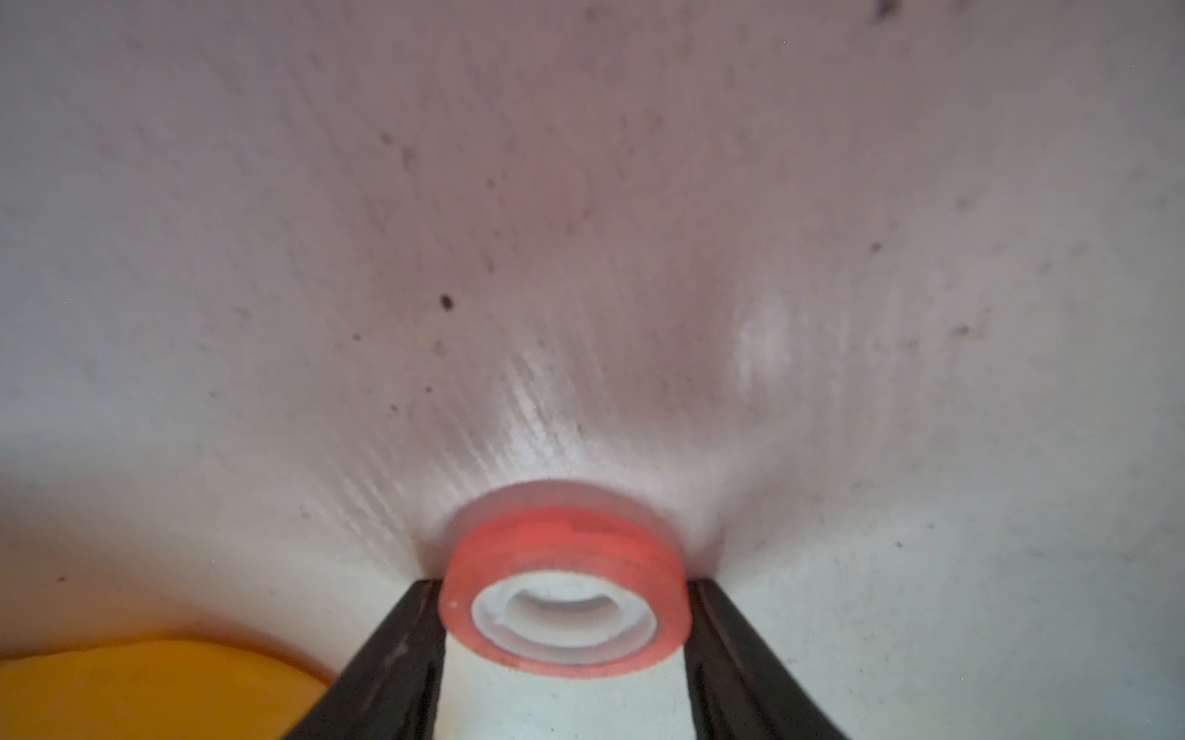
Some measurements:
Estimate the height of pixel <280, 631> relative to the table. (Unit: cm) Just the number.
0.0
